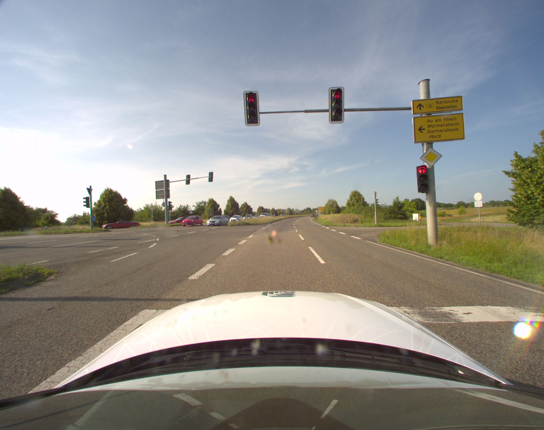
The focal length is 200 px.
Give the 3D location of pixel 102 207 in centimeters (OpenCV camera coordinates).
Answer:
(-3175, -119, 3720)

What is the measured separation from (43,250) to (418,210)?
84473 millimetres

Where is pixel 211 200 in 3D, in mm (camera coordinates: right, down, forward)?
(-21756, -4369, 68335)

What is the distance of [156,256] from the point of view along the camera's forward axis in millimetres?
7639

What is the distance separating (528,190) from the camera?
10844mm

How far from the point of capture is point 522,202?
1140 cm

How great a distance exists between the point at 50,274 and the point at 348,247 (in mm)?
10043

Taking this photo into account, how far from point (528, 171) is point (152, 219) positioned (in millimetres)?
68065

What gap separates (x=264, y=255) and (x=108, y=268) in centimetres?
471

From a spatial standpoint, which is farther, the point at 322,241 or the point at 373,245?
the point at 322,241

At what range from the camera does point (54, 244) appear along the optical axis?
11641 millimetres

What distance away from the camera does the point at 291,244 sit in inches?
400

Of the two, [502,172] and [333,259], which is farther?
[502,172]

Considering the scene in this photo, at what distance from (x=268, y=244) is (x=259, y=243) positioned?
2.39 feet

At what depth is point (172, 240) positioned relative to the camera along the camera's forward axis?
12610 millimetres

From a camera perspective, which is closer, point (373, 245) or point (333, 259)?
point (333, 259)

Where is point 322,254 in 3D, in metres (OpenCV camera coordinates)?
(1.76, 1.51, 7.69)

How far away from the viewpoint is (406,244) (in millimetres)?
9308

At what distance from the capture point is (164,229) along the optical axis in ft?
77.3

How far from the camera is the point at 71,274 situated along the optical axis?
17.7 ft

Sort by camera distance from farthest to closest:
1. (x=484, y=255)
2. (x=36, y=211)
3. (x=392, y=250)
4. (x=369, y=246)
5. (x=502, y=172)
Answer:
(x=36, y=211), (x=502, y=172), (x=369, y=246), (x=392, y=250), (x=484, y=255)

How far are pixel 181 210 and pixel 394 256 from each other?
264ft

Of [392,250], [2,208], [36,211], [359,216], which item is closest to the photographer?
[392,250]
